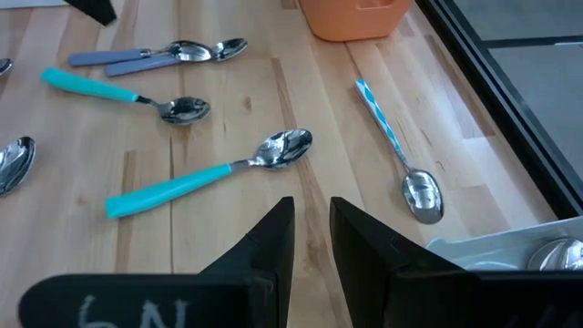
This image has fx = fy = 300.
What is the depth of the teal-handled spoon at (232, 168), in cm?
26.4
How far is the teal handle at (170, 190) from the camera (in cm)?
25.1
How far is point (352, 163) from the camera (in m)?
0.300
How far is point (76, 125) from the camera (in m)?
0.302
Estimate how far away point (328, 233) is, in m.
0.263
